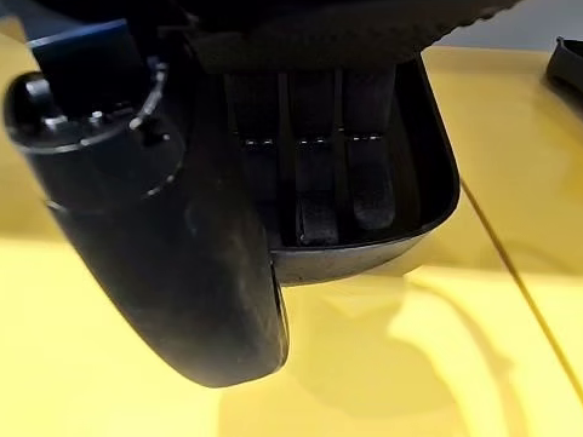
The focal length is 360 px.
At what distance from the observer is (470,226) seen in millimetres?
207

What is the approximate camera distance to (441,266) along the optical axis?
0.182m

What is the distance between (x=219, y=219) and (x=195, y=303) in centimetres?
1.7

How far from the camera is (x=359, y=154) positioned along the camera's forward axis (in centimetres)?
13.4

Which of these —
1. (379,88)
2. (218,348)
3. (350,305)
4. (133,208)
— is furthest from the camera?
(350,305)

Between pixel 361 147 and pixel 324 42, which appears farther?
pixel 361 147

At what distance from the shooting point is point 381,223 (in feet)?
0.439

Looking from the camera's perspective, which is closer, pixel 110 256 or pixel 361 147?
pixel 110 256

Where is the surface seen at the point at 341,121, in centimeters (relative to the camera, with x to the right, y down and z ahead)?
(1.8, -3.6, 13.4)

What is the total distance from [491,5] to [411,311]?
133 mm

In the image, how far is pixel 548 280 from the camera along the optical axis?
18.1 cm

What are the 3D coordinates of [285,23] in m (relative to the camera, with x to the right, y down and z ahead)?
(-0.001, -0.028, 0.052)

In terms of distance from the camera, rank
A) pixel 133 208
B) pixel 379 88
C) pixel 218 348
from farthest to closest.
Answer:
pixel 379 88 > pixel 218 348 > pixel 133 208

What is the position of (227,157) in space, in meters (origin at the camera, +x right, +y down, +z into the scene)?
(-0.011, -0.010, 0.060)

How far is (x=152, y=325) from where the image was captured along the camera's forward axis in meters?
0.068

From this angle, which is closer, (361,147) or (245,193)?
(245,193)

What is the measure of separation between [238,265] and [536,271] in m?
0.176

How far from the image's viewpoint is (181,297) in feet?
0.204

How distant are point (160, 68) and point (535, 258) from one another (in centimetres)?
20.3

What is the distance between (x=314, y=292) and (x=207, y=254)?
4.39 inches

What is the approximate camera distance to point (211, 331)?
6.9 cm

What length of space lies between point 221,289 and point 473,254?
16.3cm

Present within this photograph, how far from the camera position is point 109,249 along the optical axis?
0.054 metres
